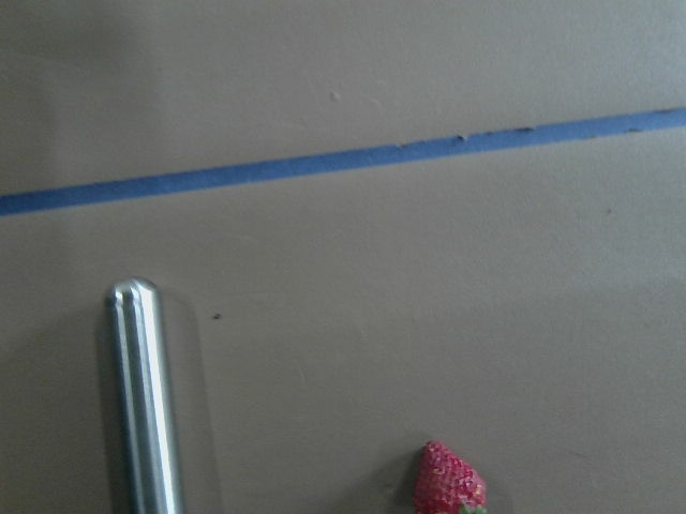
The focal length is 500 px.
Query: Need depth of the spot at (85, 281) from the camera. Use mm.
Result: I'd estimate 234 mm.
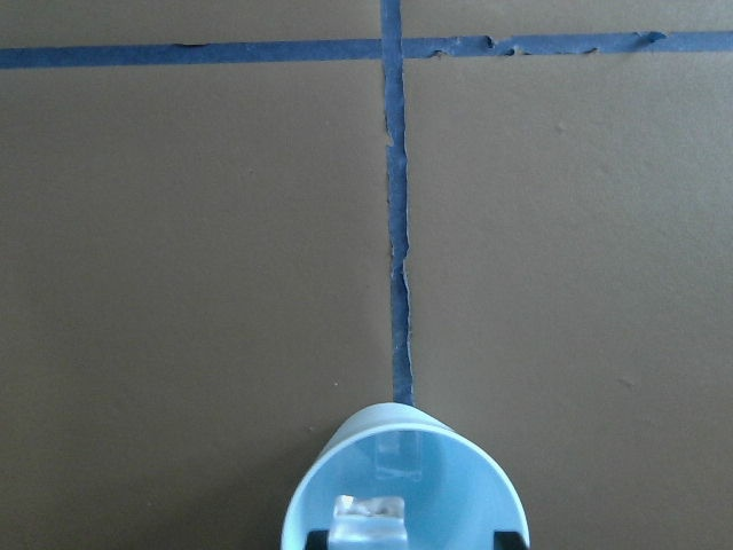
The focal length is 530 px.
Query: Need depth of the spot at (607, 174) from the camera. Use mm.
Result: I'd estimate 255 mm.
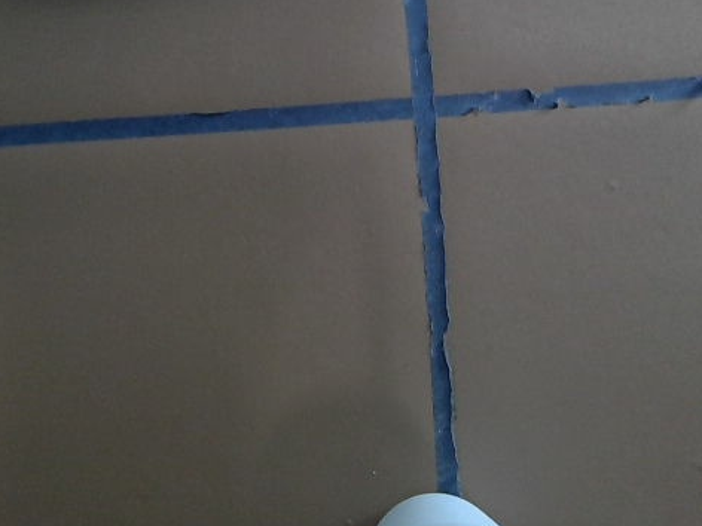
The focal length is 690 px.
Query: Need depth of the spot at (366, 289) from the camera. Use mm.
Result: I'd estimate 304 mm.
